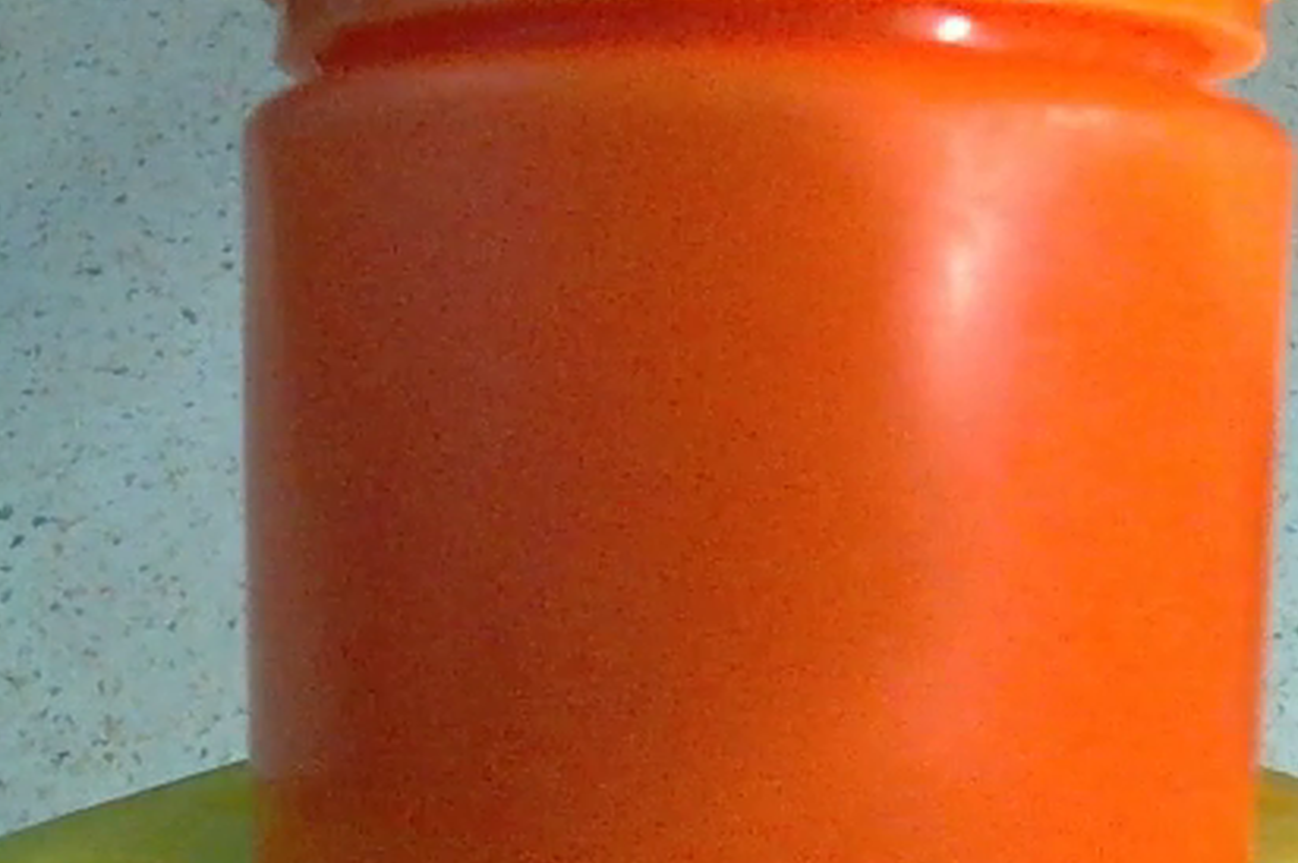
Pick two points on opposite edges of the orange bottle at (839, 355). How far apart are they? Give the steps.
Real span ≈ 4.7 cm
Edge pixels: (250, 355), (1277, 355)
Span in pixels = 1277 - 250 = 1027 px
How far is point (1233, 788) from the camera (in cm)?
5.7
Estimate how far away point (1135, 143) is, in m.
0.05
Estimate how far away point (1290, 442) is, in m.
0.39
